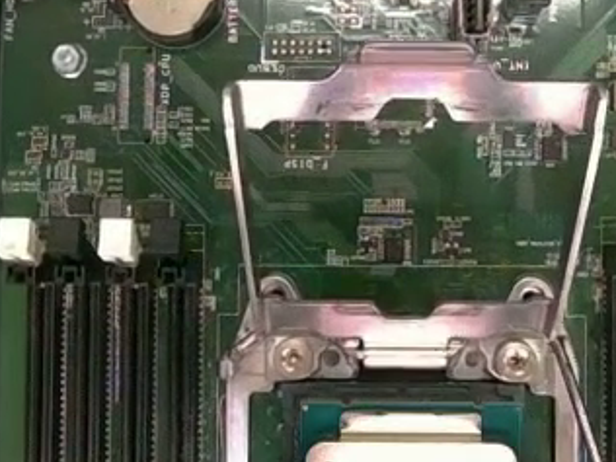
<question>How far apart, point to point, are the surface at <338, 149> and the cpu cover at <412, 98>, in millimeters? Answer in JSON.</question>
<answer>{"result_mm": 19}</answer>
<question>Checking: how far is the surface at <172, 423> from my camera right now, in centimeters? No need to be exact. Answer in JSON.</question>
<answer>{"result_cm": 17}</answer>
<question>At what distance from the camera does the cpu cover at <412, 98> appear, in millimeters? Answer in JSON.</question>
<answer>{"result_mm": 164}</answer>
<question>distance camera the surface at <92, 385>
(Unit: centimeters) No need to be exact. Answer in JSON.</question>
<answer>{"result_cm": 17}</answer>
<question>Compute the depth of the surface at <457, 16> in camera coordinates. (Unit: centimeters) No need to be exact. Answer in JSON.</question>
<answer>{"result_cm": 16}</answer>
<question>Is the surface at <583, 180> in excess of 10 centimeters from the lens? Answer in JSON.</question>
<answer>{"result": true}</answer>
